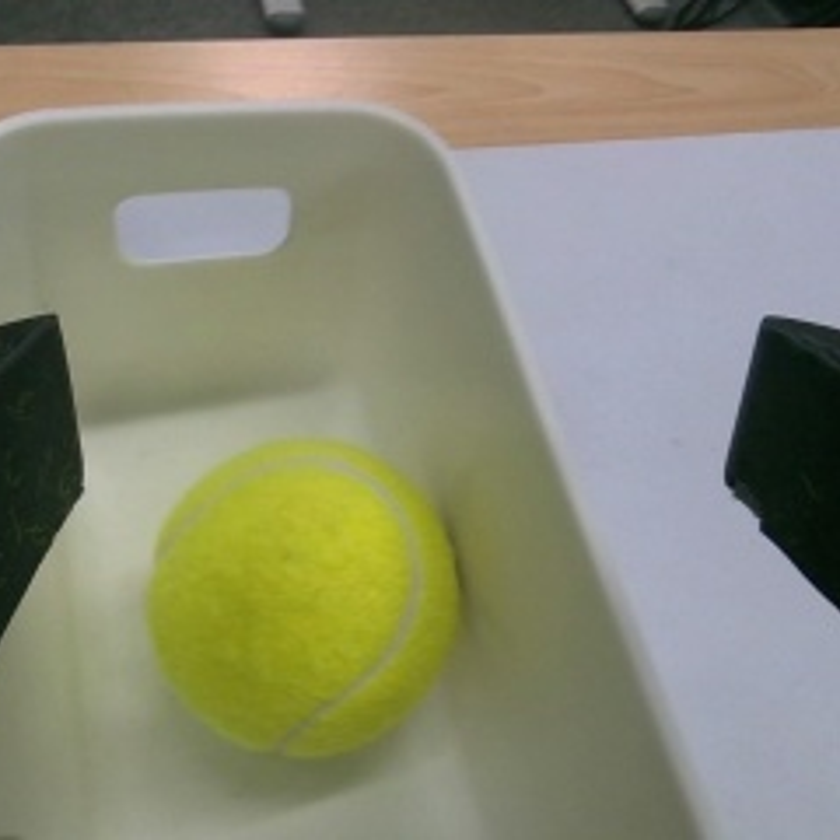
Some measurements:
Input: How far back from the lens is the tennis ball at pixel [302, 600], in millimeters?
Output: approx. 139mm
Input: What's the grasp width for the tennis ball at pixel [302, 600], in millimeters?
Output: approx. 62mm
Input: How far is the tennis ball at pixel [302, 600] located from the white plastic bin at pixel [334, 337], in millimeters?
Output: approx. 94mm
